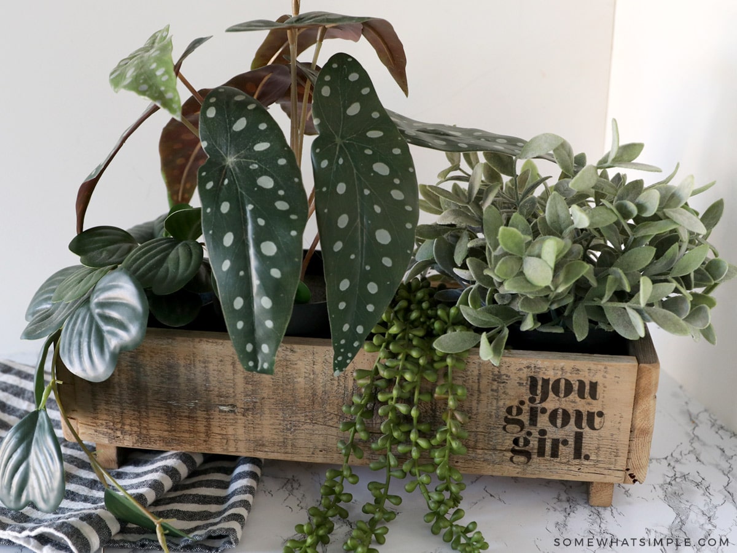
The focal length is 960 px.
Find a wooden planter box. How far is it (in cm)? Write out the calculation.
Position in the image: (310, 404)
Edges: (62, 395), (651, 417)
Size in pixels = √((651 − 62)² + (417 − 395)²) = 589 px
Physical size ≈ 46.3 cm
Distance from the camera = focal length × physical size ÷ size in pixels = 960 × 46.3 ÷ 589 = 75.5 cm
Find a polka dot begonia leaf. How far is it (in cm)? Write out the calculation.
Position in the image: (360, 202)
Edges: (351, 58), (351, 359)
Size in pixels = 359 − 58 = 301 px
Physical size ≈ 20.9 cm
Distance from the camera = focal length × physical size ÷ size in pixels = 960 × 20.9 ÷ 301 = 66.7 cm
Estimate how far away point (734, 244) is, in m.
0.86
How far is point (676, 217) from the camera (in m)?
0.69
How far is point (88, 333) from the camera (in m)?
0.69
